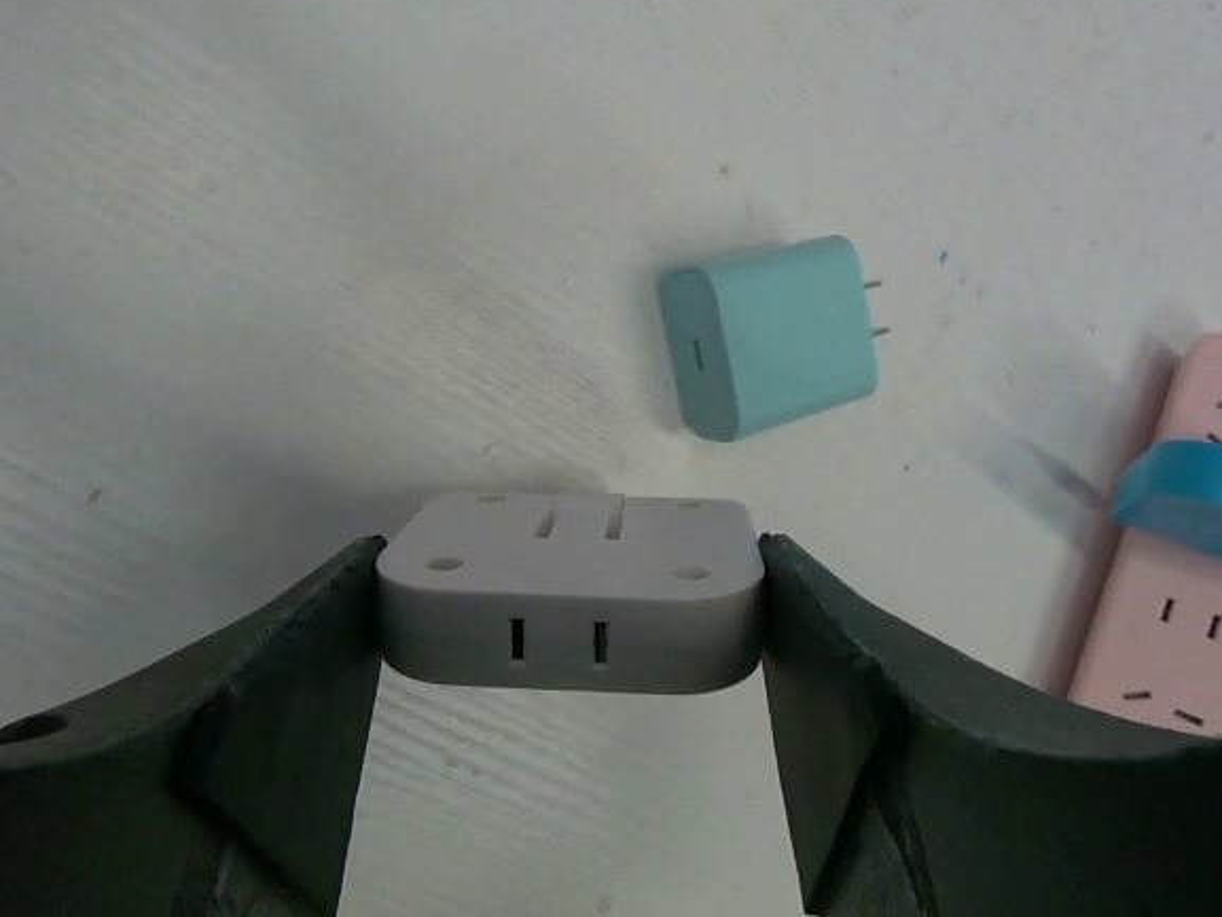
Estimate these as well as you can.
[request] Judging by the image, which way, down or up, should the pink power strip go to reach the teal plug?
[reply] Up.
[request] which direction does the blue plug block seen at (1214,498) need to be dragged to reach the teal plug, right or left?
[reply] Left.
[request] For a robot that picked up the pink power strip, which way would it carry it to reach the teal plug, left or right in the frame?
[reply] Left.
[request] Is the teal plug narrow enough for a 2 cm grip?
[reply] No.
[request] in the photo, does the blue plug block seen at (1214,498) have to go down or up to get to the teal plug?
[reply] Up.
